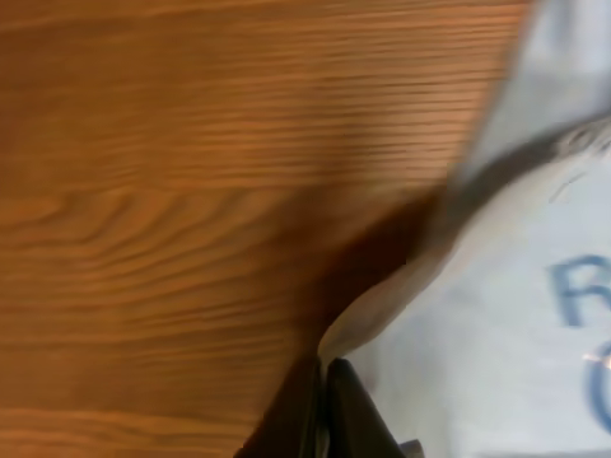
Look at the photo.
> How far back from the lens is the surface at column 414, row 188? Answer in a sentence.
The camera's distance to the surface at column 414, row 188 comes out to 201mm.
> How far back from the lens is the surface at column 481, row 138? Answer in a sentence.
The camera's distance to the surface at column 481, row 138 comes out to 194mm.
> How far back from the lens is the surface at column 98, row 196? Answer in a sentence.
The camera's distance to the surface at column 98, row 196 comes out to 228mm.
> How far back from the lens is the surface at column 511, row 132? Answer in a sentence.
The camera's distance to the surface at column 511, row 132 comes out to 192mm.
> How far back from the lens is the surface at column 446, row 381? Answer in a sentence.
The camera's distance to the surface at column 446, row 381 comes out to 203mm.
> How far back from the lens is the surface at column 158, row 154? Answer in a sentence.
The camera's distance to the surface at column 158, row 154 comes out to 221mm.
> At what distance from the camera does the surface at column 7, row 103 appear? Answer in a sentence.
The range from the camera to the surface at column 7, row 103 is 232mm.
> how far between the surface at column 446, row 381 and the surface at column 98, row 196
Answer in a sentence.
The distance separating the surface at column 446, row 381 and the surface at column 98, row 196 is roughly 206mm.
